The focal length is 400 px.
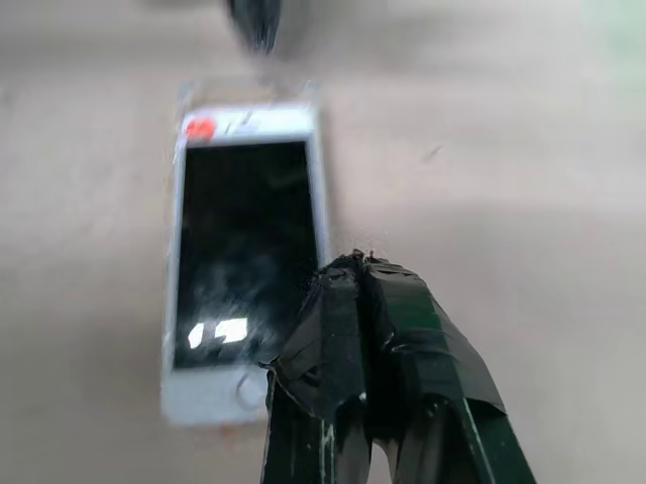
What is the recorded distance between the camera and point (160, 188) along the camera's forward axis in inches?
6.20

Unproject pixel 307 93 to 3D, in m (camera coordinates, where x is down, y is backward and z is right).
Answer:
(-0.066, -0.176, -0.005)

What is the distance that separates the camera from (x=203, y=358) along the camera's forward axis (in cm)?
13.4

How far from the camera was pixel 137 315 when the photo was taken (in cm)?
13.9

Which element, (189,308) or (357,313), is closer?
(357,313)

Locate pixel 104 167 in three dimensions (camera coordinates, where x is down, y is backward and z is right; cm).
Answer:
(-3.0, -16.0, -8.7)

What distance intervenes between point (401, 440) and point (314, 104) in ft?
0.47

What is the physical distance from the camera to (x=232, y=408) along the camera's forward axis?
0.13m

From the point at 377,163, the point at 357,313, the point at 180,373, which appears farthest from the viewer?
the point at 377,163

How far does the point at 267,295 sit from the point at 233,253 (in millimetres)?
21

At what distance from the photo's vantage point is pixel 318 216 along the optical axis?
0.511 ft

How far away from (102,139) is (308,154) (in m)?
0.09

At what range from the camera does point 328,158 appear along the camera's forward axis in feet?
0.54

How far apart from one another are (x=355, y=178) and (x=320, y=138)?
2.3 centimetres

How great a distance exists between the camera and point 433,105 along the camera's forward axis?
179mm

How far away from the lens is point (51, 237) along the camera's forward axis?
150 mm

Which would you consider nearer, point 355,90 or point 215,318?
point 215,318

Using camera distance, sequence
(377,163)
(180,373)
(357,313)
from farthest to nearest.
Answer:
(377,163), (180,373), (357,313)

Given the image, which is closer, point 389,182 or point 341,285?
point 341,285

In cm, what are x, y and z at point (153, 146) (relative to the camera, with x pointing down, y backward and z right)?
(-3.9, -16.4, -6.8)

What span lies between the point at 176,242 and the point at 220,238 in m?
0.02

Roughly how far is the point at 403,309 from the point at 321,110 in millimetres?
126

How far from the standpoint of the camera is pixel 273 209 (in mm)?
154
